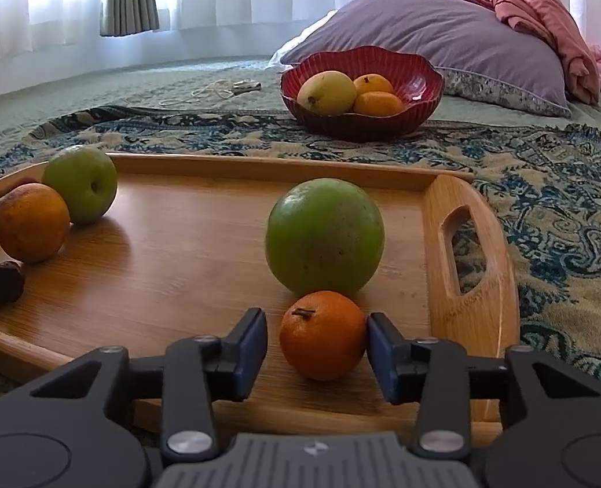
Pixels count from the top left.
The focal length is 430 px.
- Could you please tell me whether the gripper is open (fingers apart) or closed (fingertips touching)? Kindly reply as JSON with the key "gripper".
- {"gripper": "open"}
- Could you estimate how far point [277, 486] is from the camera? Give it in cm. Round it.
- 5 cm.
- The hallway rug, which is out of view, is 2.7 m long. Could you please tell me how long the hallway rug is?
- 2.7 m
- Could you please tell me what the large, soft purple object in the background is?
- A pillow
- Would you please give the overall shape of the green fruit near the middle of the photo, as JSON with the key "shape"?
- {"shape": "round"}
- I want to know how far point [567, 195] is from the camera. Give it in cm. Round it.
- 33 cm.
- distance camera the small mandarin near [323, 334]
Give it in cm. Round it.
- 13 cm.
